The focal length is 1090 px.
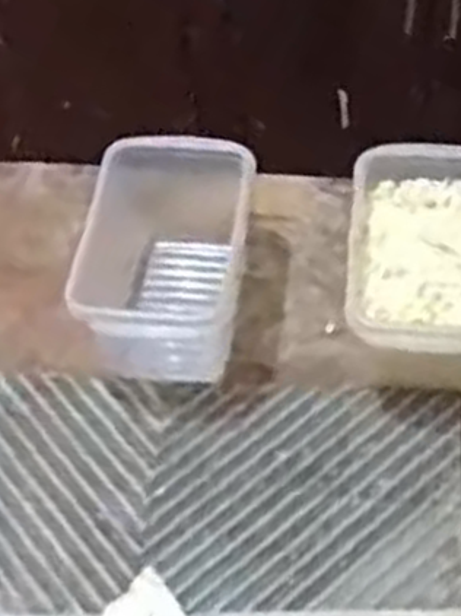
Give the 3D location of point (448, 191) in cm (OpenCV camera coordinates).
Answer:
(15.2, -8.1, 74.8)

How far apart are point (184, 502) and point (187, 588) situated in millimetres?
57

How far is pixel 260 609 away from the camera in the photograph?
0.66 meters

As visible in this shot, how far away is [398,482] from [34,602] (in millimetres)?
236

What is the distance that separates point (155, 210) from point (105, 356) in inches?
4.91

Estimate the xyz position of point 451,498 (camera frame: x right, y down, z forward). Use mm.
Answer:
(140, 120, 691)

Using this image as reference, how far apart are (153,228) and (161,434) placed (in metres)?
0.17

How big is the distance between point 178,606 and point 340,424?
0.522 feet

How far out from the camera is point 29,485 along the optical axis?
0.72 meters

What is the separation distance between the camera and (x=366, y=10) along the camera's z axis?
1357mm

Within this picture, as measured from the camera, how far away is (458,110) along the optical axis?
140.1 cm

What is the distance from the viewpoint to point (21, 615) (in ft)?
2.21

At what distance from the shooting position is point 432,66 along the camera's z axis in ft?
4.53

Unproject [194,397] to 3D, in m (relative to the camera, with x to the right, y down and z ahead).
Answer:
(-0.024, 0.060, 0.749)

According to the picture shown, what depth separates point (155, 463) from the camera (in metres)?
0.72

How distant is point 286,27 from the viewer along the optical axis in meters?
1.39

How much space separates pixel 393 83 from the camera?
1.40 m
